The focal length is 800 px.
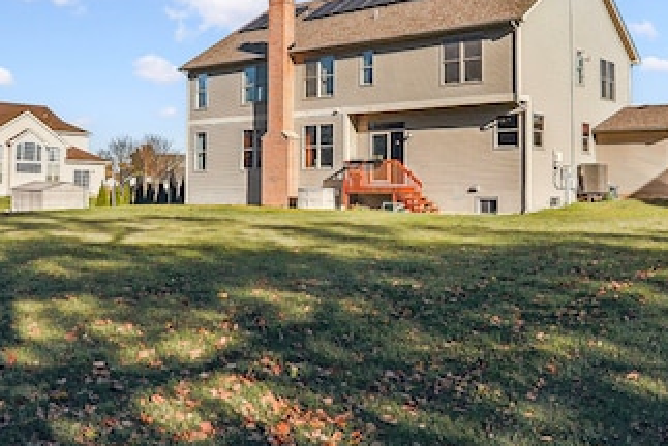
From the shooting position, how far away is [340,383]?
7019 mm

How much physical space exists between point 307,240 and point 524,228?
249 inches

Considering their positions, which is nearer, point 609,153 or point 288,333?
point 288,333

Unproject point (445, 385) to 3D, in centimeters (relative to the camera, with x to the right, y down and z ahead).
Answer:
(95, 136, 700)

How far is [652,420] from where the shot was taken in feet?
20.2

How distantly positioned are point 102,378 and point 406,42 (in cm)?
2327

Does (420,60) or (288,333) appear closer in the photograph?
(288,333)

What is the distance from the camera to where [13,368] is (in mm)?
7208

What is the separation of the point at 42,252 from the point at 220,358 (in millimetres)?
7116

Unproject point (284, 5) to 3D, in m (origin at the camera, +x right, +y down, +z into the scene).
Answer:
(-1.95, -8.57, 30.84)

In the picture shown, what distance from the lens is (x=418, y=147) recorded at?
28913 millimetres

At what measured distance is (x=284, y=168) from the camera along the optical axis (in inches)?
1217

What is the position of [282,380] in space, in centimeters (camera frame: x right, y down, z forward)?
(-44, 134, 704)

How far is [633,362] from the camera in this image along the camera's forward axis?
7.33 metres

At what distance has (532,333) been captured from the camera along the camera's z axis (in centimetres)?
831

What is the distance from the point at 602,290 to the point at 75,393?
6517 millimetres

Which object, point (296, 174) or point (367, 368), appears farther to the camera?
point (296, 174)

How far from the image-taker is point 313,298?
985 centimetres

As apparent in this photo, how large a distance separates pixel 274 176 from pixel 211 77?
6610mm

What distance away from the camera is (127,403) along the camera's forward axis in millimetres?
6509

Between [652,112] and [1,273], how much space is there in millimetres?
25910

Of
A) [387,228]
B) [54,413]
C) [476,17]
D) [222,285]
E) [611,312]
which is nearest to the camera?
[54,413]

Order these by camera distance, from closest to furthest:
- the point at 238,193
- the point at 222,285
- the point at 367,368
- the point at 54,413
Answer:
the point at 54,413, the point at 367,368, the point at 222,285, the point at 238,193
